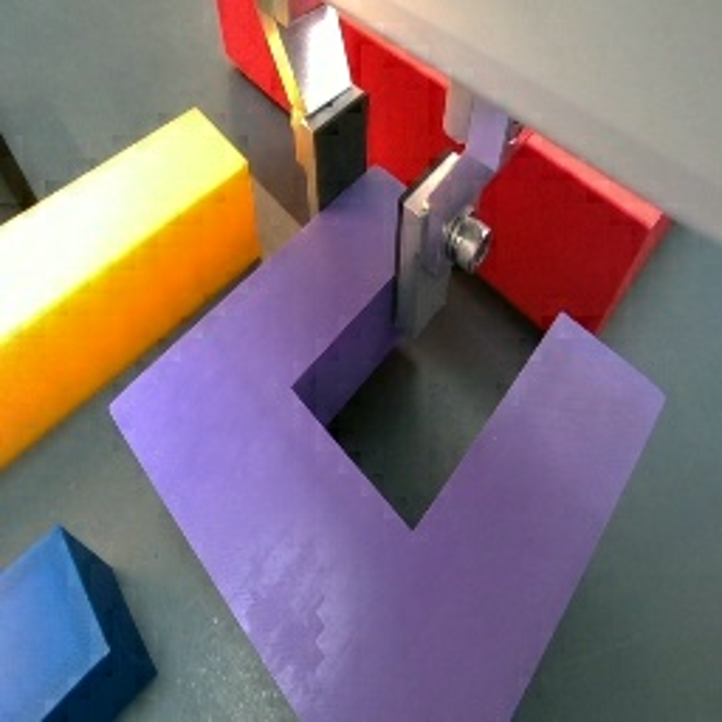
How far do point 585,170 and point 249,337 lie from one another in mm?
108

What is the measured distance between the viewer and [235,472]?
109 millimetres

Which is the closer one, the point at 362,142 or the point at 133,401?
the point at 133,401

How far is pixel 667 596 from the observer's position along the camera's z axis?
0.431 feet

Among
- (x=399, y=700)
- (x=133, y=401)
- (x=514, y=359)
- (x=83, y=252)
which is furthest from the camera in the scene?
(x=514, y=359)

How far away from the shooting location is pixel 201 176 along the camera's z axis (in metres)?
0.16

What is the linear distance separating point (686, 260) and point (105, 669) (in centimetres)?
24.0

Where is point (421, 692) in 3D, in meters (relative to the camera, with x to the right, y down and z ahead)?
(0.014, 0.050, 0.087)

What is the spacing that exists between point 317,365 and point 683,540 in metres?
0.12

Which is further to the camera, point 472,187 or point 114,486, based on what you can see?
point 114,486

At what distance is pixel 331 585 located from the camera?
9.7cm

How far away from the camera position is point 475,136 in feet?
0.38

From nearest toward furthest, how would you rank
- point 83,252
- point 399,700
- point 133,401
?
point 399,700, point 133,401, point 83,252

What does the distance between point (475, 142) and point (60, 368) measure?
0.14m

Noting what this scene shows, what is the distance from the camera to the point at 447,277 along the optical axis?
0.14m

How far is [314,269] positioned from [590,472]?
0.09 meters

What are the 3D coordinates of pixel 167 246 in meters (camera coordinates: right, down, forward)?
(-0.066, -0.030, 0.156)

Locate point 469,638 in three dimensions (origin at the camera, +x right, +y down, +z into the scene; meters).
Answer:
(0.024, 0.044, 0.092)

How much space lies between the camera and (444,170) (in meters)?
0.12

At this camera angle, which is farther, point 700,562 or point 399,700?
point 700,562

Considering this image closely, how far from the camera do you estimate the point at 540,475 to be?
0.11 metres

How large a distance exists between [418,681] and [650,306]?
0.16m

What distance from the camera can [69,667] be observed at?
97 millimetres
